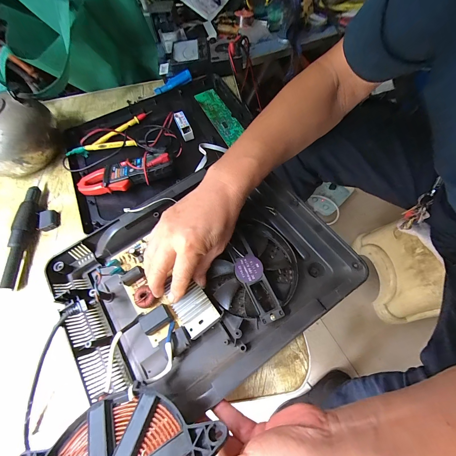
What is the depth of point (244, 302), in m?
0.308
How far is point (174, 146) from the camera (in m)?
0.447
